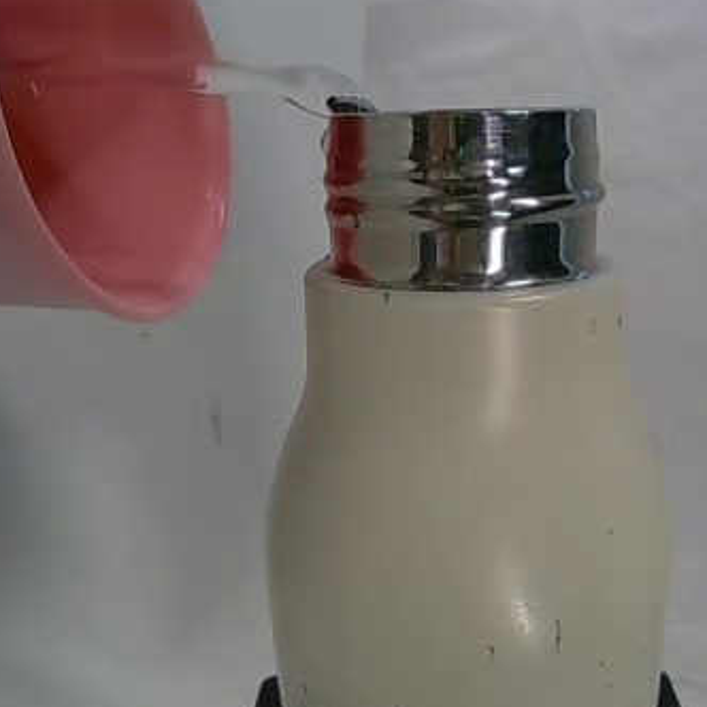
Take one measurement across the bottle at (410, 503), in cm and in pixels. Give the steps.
Physical span ≈ 6.0 cm
Edges: (270, 509), (660, 493)
Span in the image = √((660 − 270)² + (509 − 493)²) = 390 px
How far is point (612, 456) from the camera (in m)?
0.12
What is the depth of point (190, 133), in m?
0.16
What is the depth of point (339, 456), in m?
0.12
